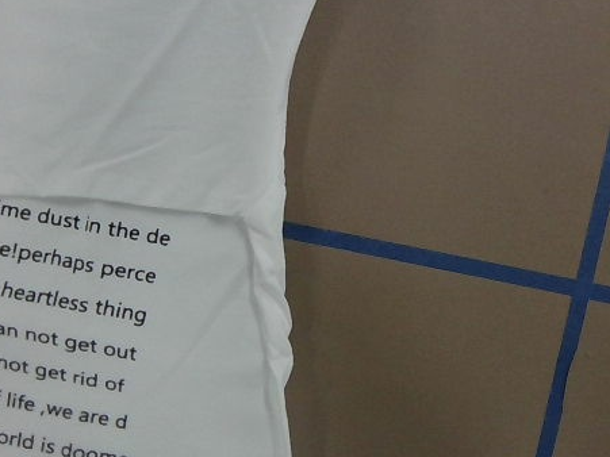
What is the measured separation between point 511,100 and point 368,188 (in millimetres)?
97

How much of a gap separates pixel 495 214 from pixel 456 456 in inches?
5.72

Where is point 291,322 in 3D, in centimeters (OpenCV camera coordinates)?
(-0.8, 5.5, 36.8)

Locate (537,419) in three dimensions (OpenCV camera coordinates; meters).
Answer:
(0.137, 0.113, 0.362)

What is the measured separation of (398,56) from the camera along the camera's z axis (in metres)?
0.354

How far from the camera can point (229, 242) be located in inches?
14.42

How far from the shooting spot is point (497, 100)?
0.351 meters

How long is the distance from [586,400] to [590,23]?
0.220 m

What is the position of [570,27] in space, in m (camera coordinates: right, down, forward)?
(0.151, -0.115, 0.345)

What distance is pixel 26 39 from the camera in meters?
0.366

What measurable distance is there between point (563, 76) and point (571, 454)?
0.223 metres

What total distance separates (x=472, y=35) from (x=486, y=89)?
32 millimetres

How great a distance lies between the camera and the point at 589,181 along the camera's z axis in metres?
0.351

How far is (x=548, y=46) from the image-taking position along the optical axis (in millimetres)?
347

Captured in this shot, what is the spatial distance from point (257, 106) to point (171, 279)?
4.40 inches

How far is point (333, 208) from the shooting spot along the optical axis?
0.362m

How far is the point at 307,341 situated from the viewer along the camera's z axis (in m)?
0.369

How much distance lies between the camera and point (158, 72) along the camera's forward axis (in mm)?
363
